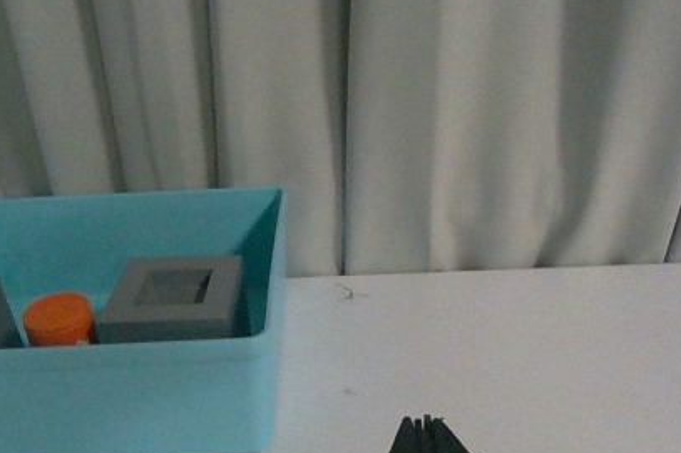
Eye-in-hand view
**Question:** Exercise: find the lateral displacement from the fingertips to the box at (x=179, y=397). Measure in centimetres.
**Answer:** left by 10.9

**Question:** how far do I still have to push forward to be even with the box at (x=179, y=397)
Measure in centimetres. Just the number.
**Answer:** 24.6

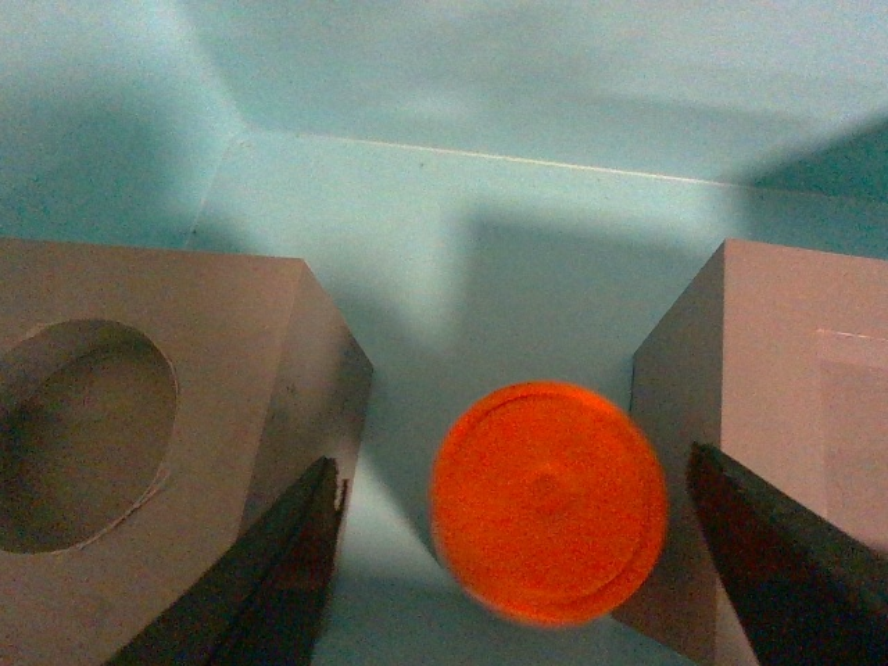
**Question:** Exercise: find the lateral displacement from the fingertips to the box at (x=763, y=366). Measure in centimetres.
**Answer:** right by 5.9

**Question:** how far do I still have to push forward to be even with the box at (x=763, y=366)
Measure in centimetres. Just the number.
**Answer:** 2.1

